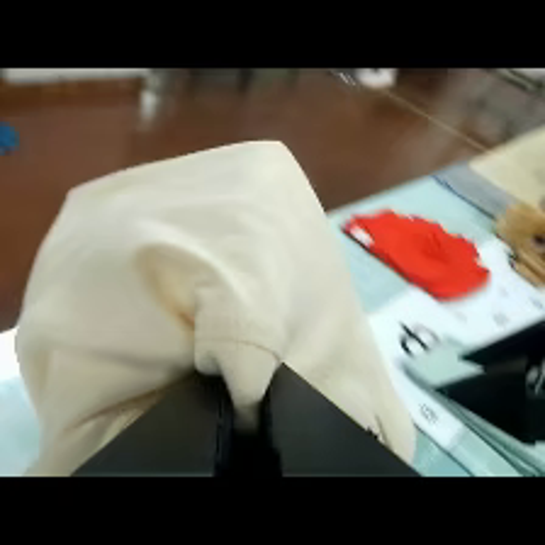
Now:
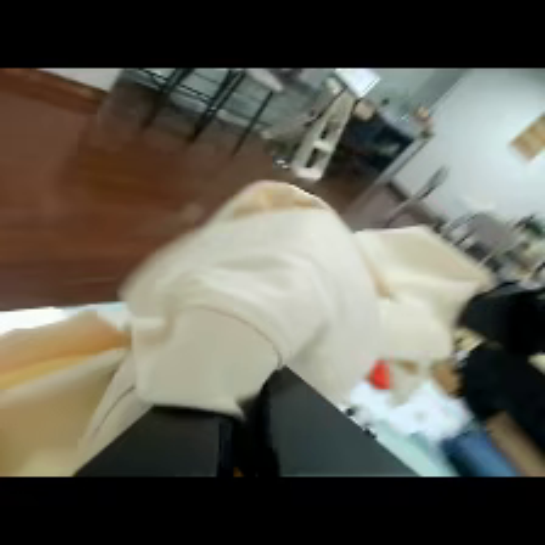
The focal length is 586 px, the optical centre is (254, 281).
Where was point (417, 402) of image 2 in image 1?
[482, 295]
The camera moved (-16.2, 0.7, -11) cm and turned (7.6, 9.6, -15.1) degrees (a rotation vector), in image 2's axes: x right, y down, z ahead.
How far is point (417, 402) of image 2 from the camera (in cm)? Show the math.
Match in image 1: (482, 295)
Lens distortion: small
Corrected for the turn = (482, 295) rotated by (-7.6, -9.6, 15.1) degrees = (358, 415)
Shift in x = 358 - 417 = -59 px
Pixels from centre = 358 - 254 = 104 px
Depth = (focal length · move right - pixels from centre · move ahead) / shift = (586 · (-16.2) - 104 · (-11)) / (-59) = (-9493.2 - (-1144)) / (-59) = -8349.2 / (-59) = 141.5 cm
